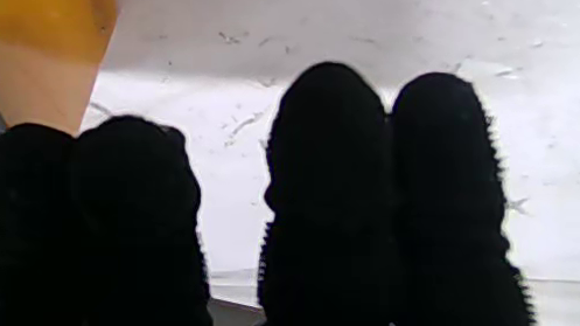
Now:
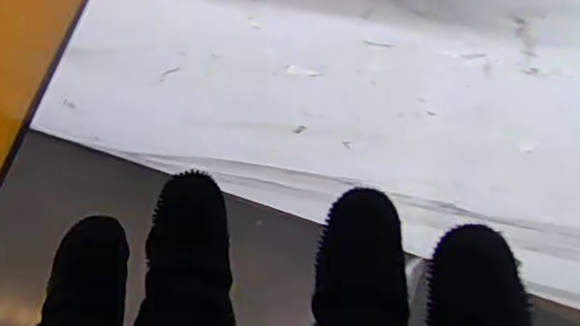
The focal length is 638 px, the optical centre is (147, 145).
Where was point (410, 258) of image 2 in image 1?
out of view
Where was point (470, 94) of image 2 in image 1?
out of view
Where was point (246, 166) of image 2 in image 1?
hidden
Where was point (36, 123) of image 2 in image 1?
hidden
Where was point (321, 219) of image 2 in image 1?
out of view
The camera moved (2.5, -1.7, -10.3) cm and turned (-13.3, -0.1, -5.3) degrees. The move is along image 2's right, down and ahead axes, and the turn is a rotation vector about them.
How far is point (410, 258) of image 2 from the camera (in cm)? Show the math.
In image 1: out of view, so can't triangulate
Depth ~ 47.2 cm
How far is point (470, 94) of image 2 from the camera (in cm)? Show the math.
In image 1: out of view, so can't triangulate
Depth ~ 21.9 cm
